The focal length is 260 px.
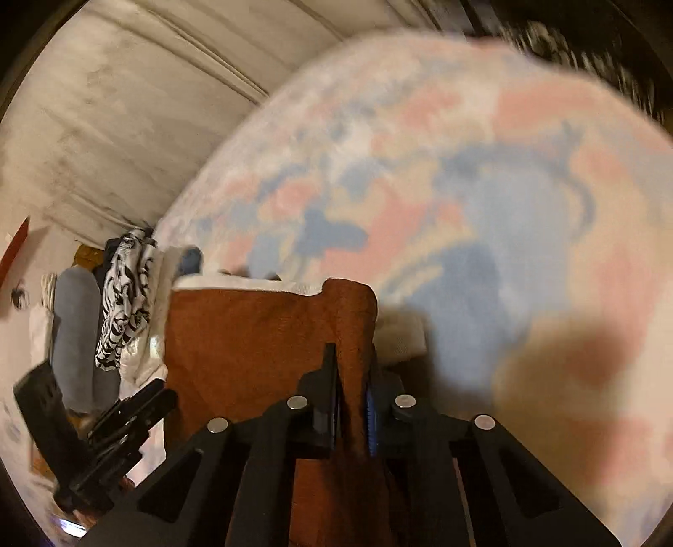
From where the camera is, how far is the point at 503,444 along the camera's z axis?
54 mm

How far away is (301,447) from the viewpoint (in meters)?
0.065

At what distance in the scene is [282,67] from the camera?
834 millimetres
